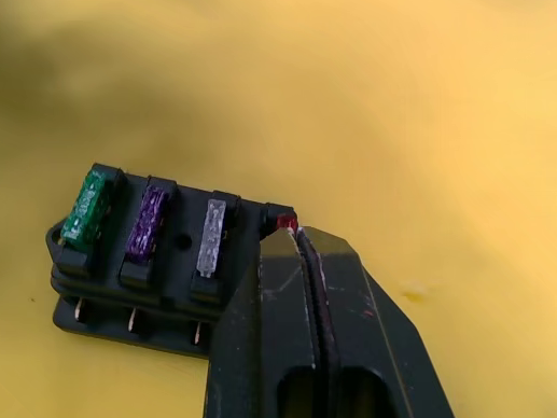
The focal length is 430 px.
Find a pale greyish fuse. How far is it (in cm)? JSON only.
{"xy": [208, 258], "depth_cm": 11.7}
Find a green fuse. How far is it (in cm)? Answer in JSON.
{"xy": [81, 226], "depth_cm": 11.5}
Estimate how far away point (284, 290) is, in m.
0.068
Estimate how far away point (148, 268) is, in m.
0.115
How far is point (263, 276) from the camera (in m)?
0.070
